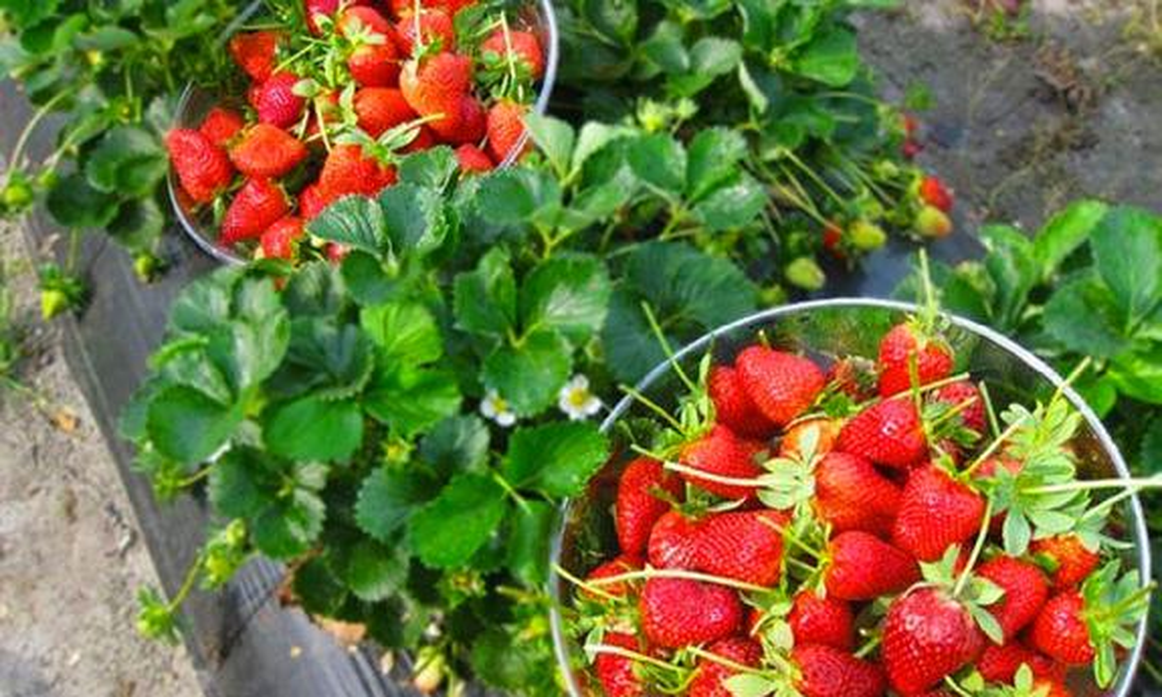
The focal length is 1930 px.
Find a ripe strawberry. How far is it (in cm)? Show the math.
Position in the image: (928, 639)
Endpoints: (892, 685), (956, 601)
Size in the image = √((956 − 892)² + (685 − 601)²) = 106 px
Real size ≈ 3.9 cm
Distance = focal length × real size ÷ size in the image = 1930 × 3.9 ÷ 106 = 71.0 cm
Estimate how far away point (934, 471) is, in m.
0.738
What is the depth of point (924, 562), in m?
0.732
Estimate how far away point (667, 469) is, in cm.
78.1
